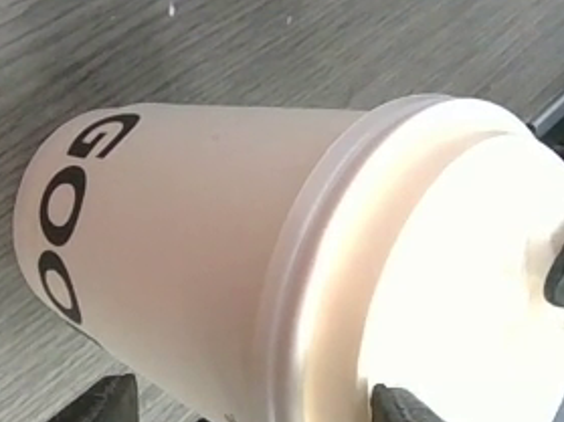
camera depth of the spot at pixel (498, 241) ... 0.163 metres.
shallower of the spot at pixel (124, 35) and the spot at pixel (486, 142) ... The spot at pixel (486, 142).
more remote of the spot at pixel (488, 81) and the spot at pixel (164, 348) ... The spot at pixel (488, 81).
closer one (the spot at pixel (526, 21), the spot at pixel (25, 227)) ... The spot at pixel (25, 227).
